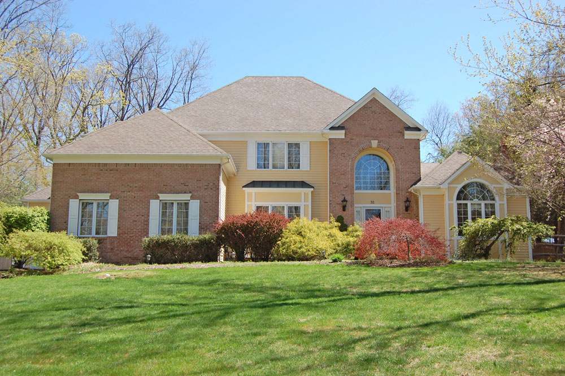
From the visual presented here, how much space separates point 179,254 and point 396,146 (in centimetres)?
1074

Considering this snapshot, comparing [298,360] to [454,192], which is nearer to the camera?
[298,360]

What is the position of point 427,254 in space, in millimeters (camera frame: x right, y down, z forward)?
(4270, 1957, 13008)

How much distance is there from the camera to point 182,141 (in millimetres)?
17750

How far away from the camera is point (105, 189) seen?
17266 mm

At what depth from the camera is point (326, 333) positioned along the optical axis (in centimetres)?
586

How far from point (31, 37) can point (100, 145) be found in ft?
40.1

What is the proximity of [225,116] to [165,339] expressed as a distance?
1654 cm

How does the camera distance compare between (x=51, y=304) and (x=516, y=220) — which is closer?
(x=51, y=304)

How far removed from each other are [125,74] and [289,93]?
17.4 metres

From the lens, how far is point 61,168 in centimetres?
1734

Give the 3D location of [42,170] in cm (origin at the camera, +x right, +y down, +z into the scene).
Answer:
(-1514, -111, 2797)

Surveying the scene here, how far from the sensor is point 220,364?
497 centimetres

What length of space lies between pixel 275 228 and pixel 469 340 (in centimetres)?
1017

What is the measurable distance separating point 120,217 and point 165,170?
2.50m

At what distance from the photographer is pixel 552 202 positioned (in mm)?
13445

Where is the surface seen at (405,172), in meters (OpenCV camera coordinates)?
(5.48, -0.68, 19.78)

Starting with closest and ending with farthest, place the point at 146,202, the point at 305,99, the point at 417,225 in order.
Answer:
1. the point at 417,225
2. the point at 146,202
3. the point at 305,99

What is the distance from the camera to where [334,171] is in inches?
778

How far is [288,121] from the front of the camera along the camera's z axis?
2109 cm

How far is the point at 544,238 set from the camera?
17.2m

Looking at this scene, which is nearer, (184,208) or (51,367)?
(51,367)

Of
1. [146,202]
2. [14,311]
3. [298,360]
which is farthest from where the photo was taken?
[146,202]
